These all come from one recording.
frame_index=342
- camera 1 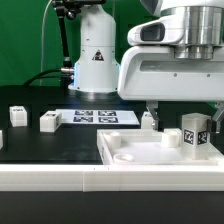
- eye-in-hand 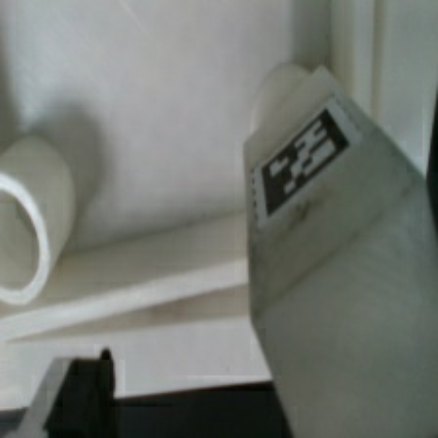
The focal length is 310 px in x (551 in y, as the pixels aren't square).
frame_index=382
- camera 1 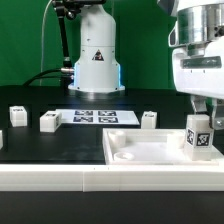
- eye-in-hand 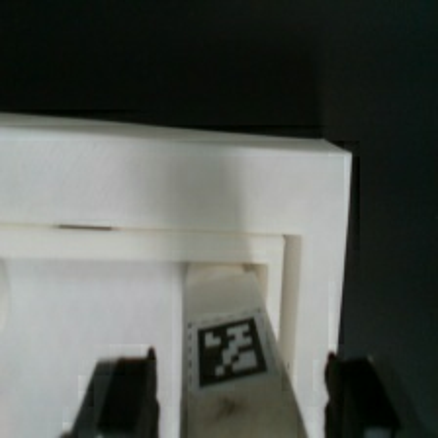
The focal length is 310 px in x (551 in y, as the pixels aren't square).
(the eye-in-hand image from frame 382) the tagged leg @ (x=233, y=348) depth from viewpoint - 0.097 meters
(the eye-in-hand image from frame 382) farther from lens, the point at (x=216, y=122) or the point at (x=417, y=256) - The point at (x=417, y=256)
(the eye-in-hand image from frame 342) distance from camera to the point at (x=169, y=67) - 0.134 meters
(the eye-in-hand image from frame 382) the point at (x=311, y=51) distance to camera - 0.150 meters
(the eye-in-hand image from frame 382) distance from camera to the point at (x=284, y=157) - 0.126 meters
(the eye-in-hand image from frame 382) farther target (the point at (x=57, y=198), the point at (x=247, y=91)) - The point at (x=247, y=91)
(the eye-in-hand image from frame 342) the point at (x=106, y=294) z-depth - 0.133 meters
